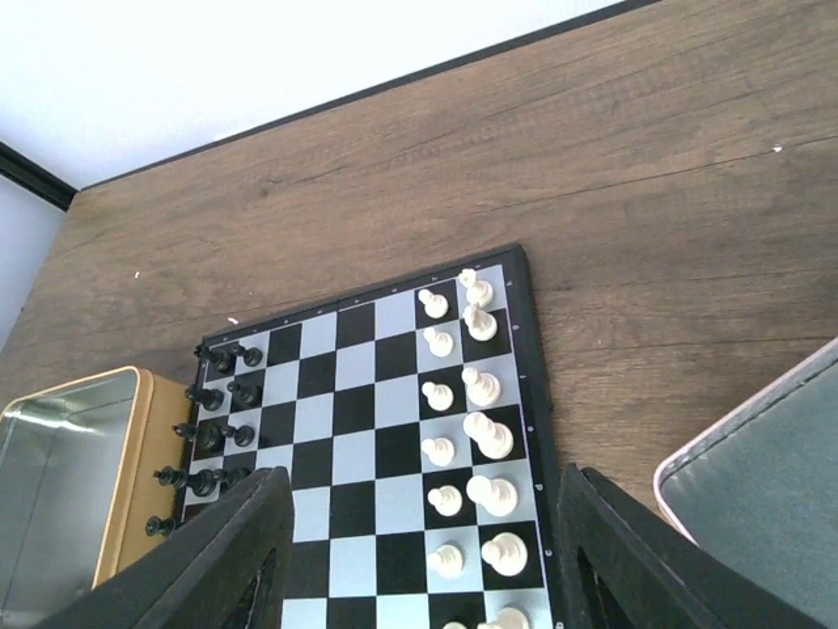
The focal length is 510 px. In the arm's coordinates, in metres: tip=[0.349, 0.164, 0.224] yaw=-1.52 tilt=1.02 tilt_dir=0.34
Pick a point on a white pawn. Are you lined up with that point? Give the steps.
White pawn: at (504, 551)
Going straight down, the gripper lands at: (597, 565)
Error right in the image ≈ -0.040 m
Error up in the image ≈ 0.006 m
Image right, in the arm's axes = (cos(yaw), sin(yaw)) = (cos(-1.52), sin(-1.52)) = (0.051, -0.999)
Image up, in the arm's axes = (-sin(yaw), cos(yaw)) = (0.999, 0.051)
Move = error right * image right + error up * image up = -0.040 * (0.051, -0.999) + 0.006 * (0.999, 0.051) = (0.004, 0.040) m
Target = tip + move = (0.349, 0.164) + (0.004, 0.040) = (0.353, 0.204) m
Distance to move = sqrt(0.004^2 + 0.040^2) = 0.040 m
Lined up (within 0.02 m)? 0.040 >= 0.02, so no
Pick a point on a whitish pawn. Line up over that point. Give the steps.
Whitish pawn: at (478, 288)
Going straight down, the gripper lands at: (597, 565)
Error right in the image ≈ -0.043 m
Error up in the image ≈ 0.158 m
Image right, in the arm's axes = (cos(yaw), sin(yaw)) = (cos(-1.52), sin(-1.52)) = (0.051, -0.999)
Image up, in the arm's axes = (-sin(yaw), cos(yaw)) = (0.999, 0.051)
Move = error right * image right + error up * image up = -0.043 * (0.051, -0.999) + 0.158 * (0.999, 0.051) = (0.156, 0.051) m
Target = tip + move = (0.349, 0.164) + (0.156, 0.051) = (0.505, 0.215) m
Distance to move = sqrt(0.156^2 + 0.051^2) = 0.164 m
Lined up before moving (within 0.02 m)? 0.164 >= 0.02, so no
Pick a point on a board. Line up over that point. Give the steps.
Board: at (342, 418)
Going straight down, the gripper lands at: (597, 565)
Error right in the image ≈ -0.148 m
Error up in the image ≈ 0.091 m
Image right, in the arm's axes = (cos(yaw), sin(yaw)) = (cos(-1.52), sin(-1.52)) = (0.051, -0.999)
Image up, in the arm's axes = (-sin(yaw), cos(yaw)) = (0.999, 0.051)
Move = error right * image right + error up * image up = -0.148 * (0.051, -0.999) + 0.091 * (0.999, 0.051) = (0.083, 0.152) m
Target = tip + move = (0.349, 0.164) + (0.083, 0.152) = (0.432, 0.316) m
Distance to move = sqrt(0.083^2 + 0.152^2) = 0.173 m
Lined up before moving (within 0.02 m)? 0.173 >= 0.02, so no
